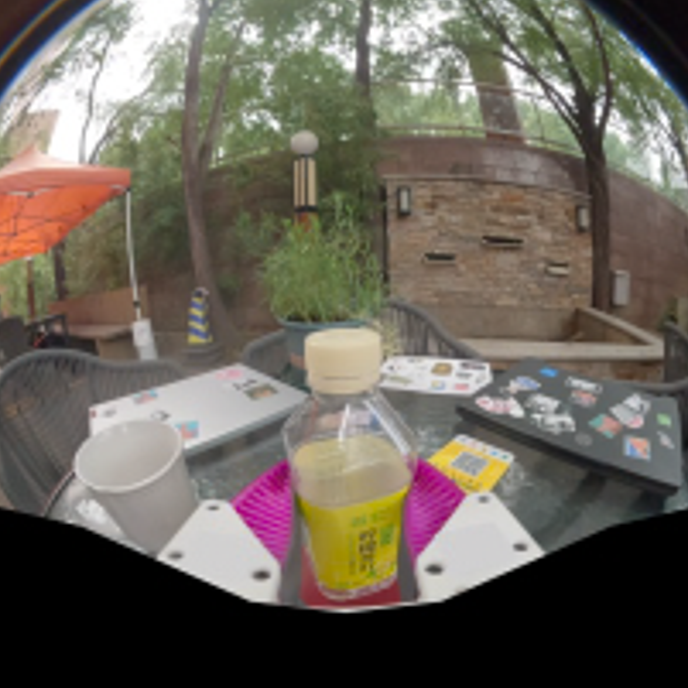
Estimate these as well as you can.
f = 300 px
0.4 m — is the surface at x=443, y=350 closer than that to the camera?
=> No.
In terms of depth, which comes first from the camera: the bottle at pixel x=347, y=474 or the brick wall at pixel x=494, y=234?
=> The bottle.
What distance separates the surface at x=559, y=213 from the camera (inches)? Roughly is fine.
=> 99 in.
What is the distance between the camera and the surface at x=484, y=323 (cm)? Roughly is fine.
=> 310 cm.
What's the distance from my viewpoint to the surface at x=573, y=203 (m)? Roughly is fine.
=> 2.43 m.
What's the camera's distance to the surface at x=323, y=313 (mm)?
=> 447 mm.
